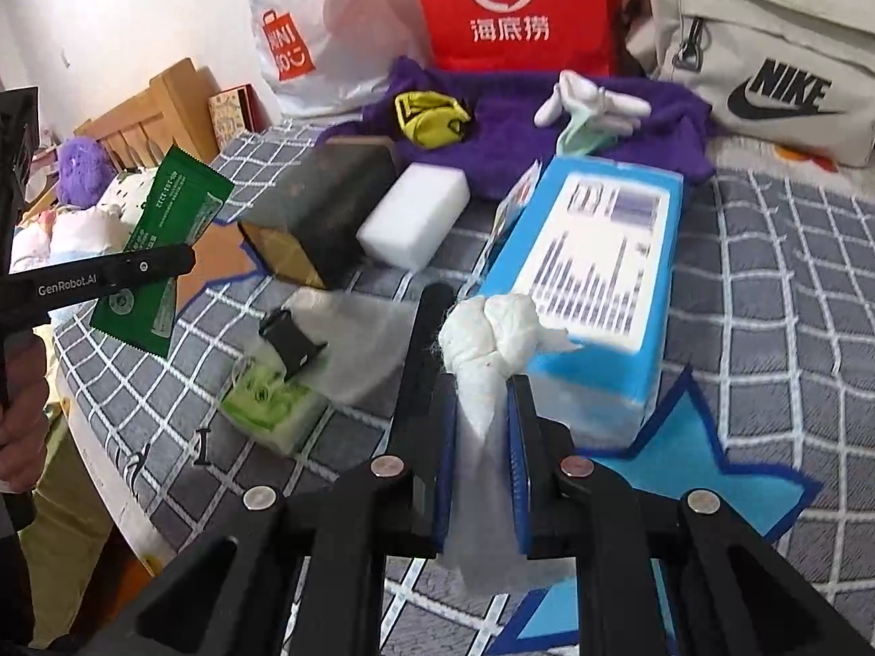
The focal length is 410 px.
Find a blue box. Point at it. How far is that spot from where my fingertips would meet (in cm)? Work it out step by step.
Where the fingertips would meet: pixel (485, 395), depth ≈ 12.9 cm
Blue box: pixel (591, 247), depth ≈ 20.3 cm
Forward = object depth - fingertip depth = 20.3 - 12.9 = 7.4 cm
Right of the fingertips ≈ 5.4 cm
Down from the fingertips ≈ -5.4 cm
Total distance = √(forward² + right² + down²) = √(7.4² + 5.4² + (-5.4)²) = 10.6 cm
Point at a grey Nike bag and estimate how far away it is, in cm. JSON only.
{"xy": [784, 69], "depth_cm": 29.2}
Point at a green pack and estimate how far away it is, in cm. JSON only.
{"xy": [188, 193], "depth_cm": 21.0}
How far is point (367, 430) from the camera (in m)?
0.21
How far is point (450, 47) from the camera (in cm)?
46.1
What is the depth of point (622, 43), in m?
0.41
